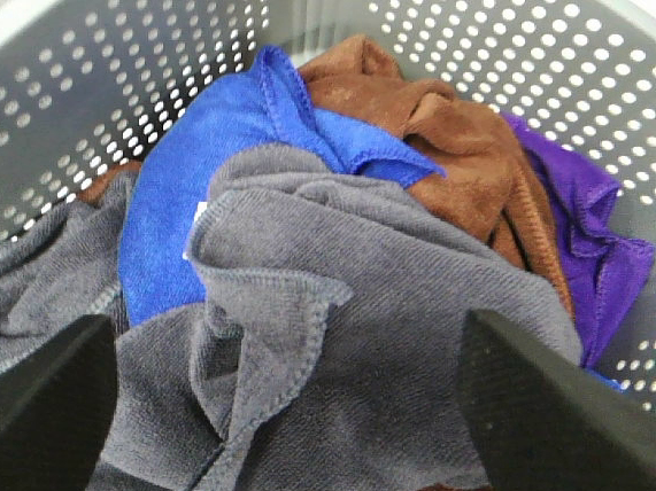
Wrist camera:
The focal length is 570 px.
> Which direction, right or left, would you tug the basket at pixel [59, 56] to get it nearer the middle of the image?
right
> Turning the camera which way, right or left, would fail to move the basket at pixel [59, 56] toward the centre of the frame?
right
